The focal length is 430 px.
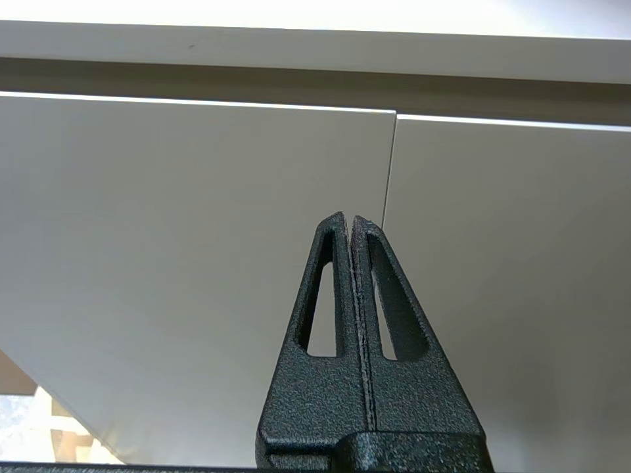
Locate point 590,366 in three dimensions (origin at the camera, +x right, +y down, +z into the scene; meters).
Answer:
(0.276, 0.131, 0.424)

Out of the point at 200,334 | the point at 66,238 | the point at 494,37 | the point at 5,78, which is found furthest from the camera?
the point at 200,334

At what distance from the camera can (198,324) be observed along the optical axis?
1.512 ft

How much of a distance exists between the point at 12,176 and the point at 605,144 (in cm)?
42.0

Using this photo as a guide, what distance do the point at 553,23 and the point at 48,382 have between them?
0.733 metres

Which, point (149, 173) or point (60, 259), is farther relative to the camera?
point (60, 259)

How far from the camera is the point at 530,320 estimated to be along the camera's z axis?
15.06 inches

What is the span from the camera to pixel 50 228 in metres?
0.373

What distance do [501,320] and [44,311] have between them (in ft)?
1.589

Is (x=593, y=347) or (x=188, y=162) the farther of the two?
(x=593, y=347)

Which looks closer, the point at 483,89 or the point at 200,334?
the point at 483,89

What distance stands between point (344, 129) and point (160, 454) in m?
0.808

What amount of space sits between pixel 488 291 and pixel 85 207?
1.125ft

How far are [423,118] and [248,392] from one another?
446 millimetres

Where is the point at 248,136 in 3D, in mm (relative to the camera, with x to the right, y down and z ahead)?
(-44, -66, 283)

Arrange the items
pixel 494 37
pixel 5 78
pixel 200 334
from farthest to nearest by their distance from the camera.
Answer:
pixel 200 334 > pixel 5 78 > pixel 494 37

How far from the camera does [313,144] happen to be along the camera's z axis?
0.282 metres

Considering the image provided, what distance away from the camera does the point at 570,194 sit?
0.930 ft

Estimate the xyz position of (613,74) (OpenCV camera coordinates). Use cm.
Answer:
(16.2, -8.8, 23.2)

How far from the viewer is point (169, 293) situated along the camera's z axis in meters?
0.423

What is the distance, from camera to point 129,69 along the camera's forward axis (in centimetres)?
26.6

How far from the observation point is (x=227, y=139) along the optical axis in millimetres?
287

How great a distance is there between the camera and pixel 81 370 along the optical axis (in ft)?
1.905
